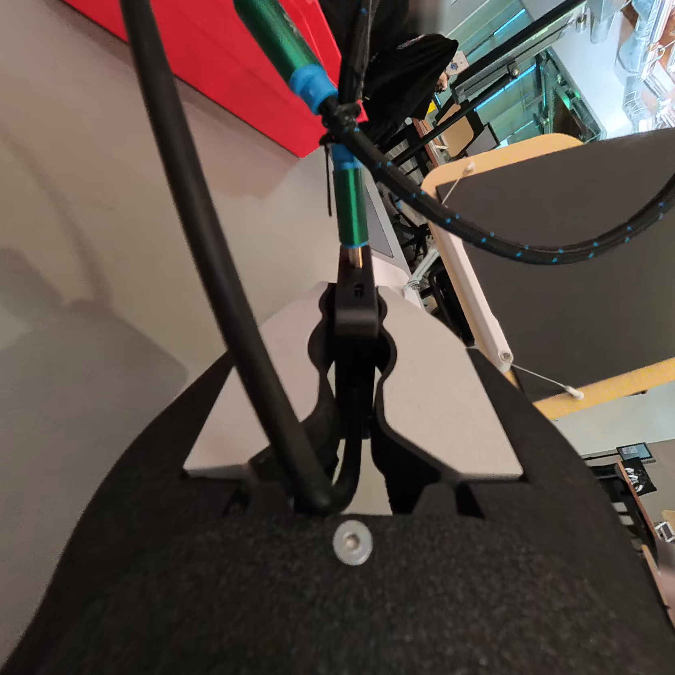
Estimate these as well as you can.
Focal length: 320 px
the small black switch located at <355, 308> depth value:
9.9 centimeters.
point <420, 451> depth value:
6.7 centimeters.
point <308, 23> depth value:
42.9 centimeters.
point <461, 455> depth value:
6.6 centimeters.
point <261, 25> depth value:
8.4 centimeters.
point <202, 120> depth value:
30.1 centimeters.
